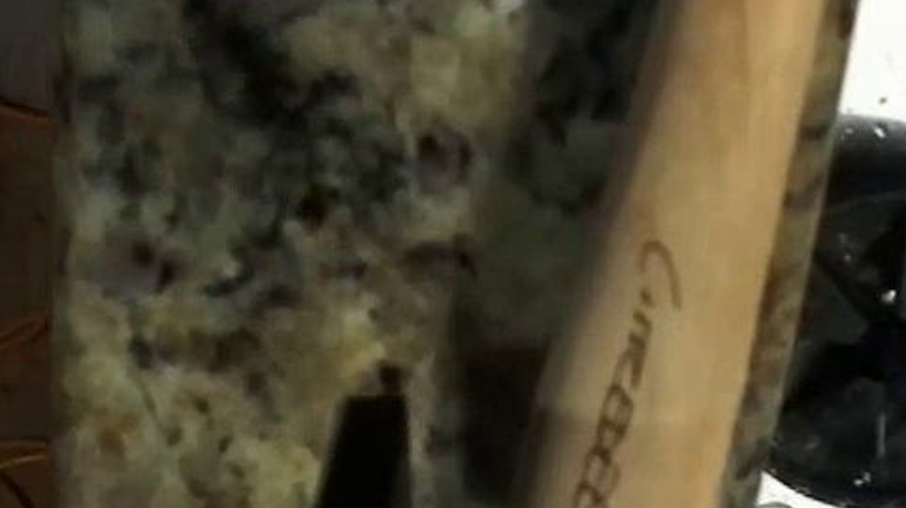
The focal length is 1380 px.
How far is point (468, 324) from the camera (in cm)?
17.0
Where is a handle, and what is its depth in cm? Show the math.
Position in the image: (648, 358)
Edge pixels: (629, 135), (785, 173)
Size in the image = √((785 - 629)² + (173 - 135)²) = 161 px
Actual size ≈ 1.6 cm
Distance from the camera = focal length · actual size / size in the image = 1380 · 1.6 / 161 = 13.7 cm
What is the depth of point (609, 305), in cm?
14.6
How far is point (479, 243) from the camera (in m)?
0.166
